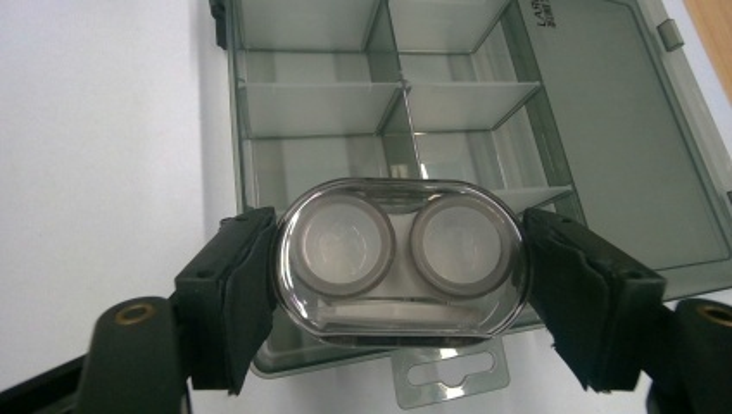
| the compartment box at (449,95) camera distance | 6.3 in |
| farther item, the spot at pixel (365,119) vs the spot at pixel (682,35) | the spot at pixel (682,35) |
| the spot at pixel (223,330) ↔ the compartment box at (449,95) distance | 5.2 in |
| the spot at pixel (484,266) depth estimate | 3.1 in |
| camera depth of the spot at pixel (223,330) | 2.5 in |
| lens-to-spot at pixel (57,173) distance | 6.0 in |
